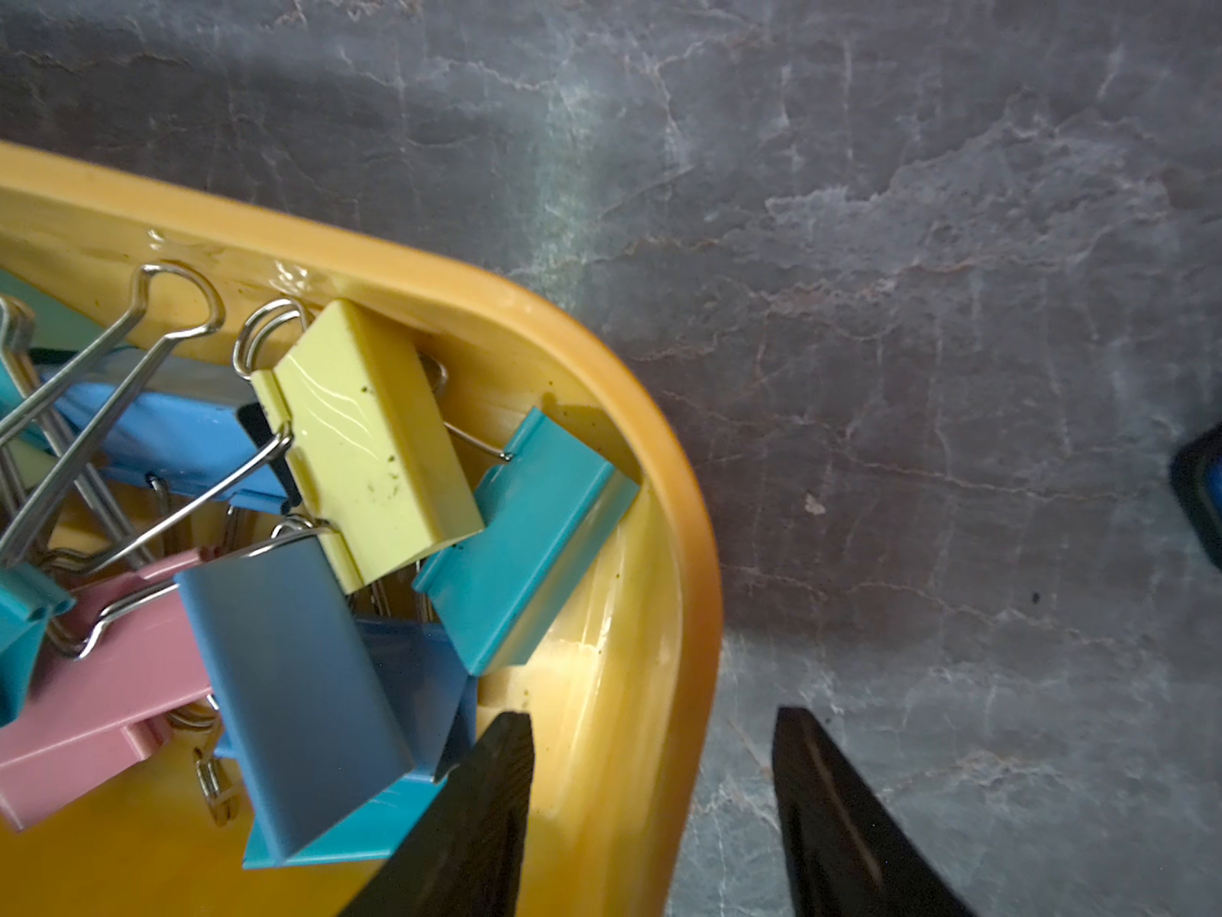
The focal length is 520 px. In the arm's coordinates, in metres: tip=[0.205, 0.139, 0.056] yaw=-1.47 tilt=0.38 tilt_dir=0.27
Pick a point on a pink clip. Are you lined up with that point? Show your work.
Pink clip: pixel (87, 727)
Where the gripper would land: (648, 745)
Error right in the picture: about -0.122 m
Error up in the picture: about -0.006 m, ignoring height (the point only appears above the landing spot because of the viewpoint)
Picture right, in the arm's axes = (cos(yaw), sin(yaw)) = (cos(-1.47), sin(-1.47)) = (0.101, -0.995)
Picture up, in the arm's axes = (-sin(yaw), cos(yaw)) = (0.995, 0.101)
Move = error right * picture right + error up * picture up = -0.122 * (0.101, -0.995) + (-0.006) * (0.995, 0.101) = (-0.018, 0.121) m
New position = tip + move = (0.205, 0.139) + (-0.018, 0.121) = (0.187, 0.260) m
Length of the move = sqrt((-0.018)^2 + 0.121^2) = 0.122 m
Lined up (within 0.02 m)? 0.122 >= 0.02, so no
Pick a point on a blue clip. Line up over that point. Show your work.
Blue clip: pixel (556, 498)
Where the gripper would land: (648, 745)
Error right in the picture: about -0.023 m
Error up in the picture: about 0.040 m
Picture right, in the arm's axes = (cos(yaw), sin(yaw)) = (cos(-1.47), sin(-1.47)) = (0.101, -0.995)
Picture up, in the arm's axes = (-sin(yaw), cos(yaw)) = (0.995, 0.101)
Move = error right * picture right + error up * picture up = -0.023 * (0.101, -0.995) + 0.040 * (0.995, 0.101) = (0.037, 0.027) m
New position = tip + move = (0.205, 0.139) + (0.037, 0.027) = (0.242, 0.166) m
Length of the move = sqrt(0.037^2 + 0.027^2) = 0.046 m
Lined up already (within 0.02 m)? 0.046 >= 0.02, so no
